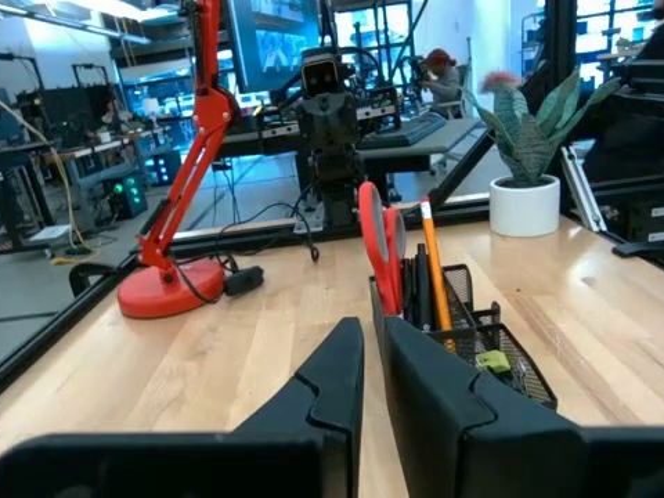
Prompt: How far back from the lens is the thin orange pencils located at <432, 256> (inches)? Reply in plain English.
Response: It's about 12.6 inches away.

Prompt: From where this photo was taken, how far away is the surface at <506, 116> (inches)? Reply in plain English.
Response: Depth: 25.7 inches.

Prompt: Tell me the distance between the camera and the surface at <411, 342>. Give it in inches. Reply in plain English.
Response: Looks like 3.5 inches.

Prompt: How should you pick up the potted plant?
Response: Grip the pot gently, keeping it upright.

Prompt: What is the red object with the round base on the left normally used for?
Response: It is a desk lamp, used to light up a work area.

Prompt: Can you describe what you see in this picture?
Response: A wooden table holds a red desk lamp, a black mesh organizer with stationery, and a potted plant, with a robotics workspace in the background and dark gripper fingers in front.

